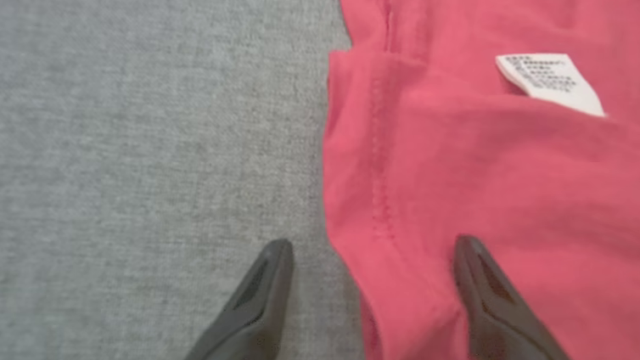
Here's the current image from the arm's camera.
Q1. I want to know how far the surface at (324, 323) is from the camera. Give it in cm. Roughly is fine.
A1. roughly 10cm

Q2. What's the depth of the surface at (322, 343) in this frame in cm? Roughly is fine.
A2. roughly 10cm

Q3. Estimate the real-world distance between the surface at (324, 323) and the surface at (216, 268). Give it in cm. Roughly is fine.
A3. roughly 3cm

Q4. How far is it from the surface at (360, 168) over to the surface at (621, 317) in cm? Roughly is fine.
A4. roughly 8cm

